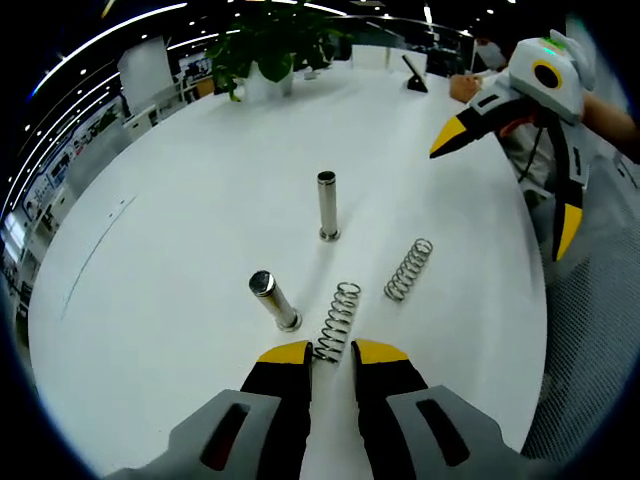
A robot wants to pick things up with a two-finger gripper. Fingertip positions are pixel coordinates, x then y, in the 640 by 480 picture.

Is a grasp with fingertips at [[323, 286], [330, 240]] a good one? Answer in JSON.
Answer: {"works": false, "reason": "misses"}

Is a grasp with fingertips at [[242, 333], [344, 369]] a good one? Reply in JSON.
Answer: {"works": false, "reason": "slips"}

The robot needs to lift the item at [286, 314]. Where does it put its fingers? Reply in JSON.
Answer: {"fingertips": [[254, 323], [302, 288]]}

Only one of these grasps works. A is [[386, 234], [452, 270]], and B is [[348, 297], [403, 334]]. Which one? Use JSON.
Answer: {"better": "A", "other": "misses"}

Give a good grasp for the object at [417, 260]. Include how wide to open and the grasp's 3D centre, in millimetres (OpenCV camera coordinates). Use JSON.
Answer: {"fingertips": [[388, 248], [436, 279]], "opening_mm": 45, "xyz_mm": [64, 16, 153]}

